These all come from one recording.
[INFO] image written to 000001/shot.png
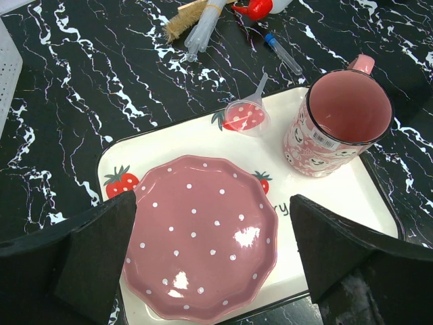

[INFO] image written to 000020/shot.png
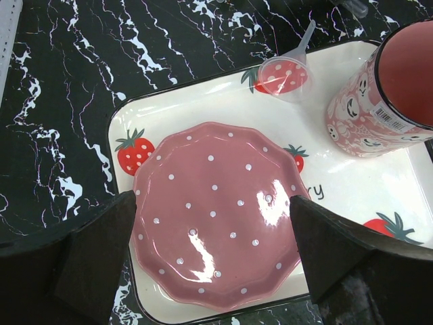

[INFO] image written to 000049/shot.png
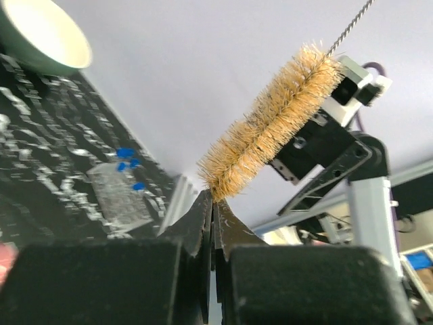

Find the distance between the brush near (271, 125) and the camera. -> 11.7 centimetres.
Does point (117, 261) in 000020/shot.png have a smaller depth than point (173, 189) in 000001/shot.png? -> Yep.
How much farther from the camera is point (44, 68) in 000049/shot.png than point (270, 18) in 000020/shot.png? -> 11.7 centimetres.
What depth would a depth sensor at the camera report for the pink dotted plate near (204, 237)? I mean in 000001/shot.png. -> 32.7 centimetres.
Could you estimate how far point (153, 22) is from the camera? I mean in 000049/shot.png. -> 60.4 centimetres.
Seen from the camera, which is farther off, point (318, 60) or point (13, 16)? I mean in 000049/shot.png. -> Point (13, 16).
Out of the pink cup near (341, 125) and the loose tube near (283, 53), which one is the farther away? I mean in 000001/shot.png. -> The loose tube.
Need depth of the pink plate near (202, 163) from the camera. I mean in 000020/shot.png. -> 30.1 centimetres.
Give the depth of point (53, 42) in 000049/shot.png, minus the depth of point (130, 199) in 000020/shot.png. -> 36.7 centimetres.
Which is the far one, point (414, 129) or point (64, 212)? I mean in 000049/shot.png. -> Point (414, 129).
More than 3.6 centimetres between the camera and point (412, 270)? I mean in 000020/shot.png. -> Yep.
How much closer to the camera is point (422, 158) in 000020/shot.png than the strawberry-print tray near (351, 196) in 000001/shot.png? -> 6.2 centimetres.
